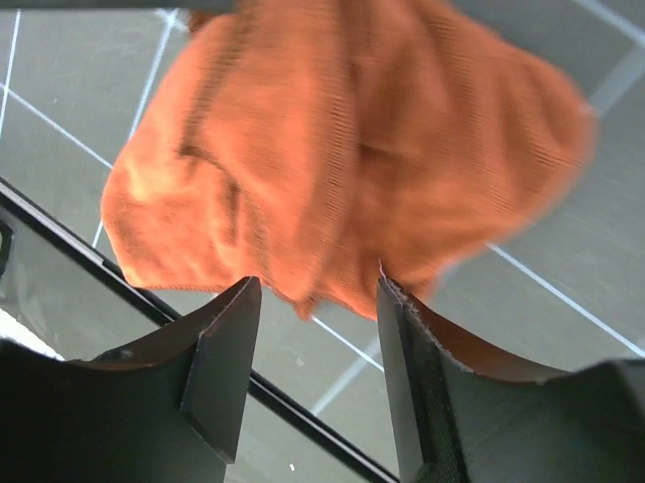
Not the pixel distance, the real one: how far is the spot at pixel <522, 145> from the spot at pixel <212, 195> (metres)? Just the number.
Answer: 0.164
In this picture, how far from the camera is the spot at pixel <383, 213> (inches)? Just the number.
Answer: 7.8
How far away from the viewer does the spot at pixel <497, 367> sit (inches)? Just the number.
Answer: 2.7
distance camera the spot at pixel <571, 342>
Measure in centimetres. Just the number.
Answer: 21.6
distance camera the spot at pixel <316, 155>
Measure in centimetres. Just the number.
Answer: 17.1
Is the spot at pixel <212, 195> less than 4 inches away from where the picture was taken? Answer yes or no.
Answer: No
